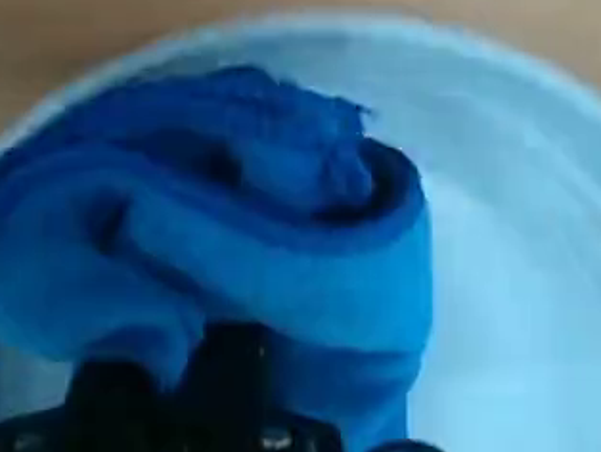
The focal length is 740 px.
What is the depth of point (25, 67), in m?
0.175
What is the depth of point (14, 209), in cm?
14.1
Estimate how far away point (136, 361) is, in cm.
12.9
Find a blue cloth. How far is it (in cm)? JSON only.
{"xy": [177, 203], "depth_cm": 13.8}
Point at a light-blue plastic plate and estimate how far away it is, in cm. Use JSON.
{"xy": [598, 376], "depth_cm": 17.3}
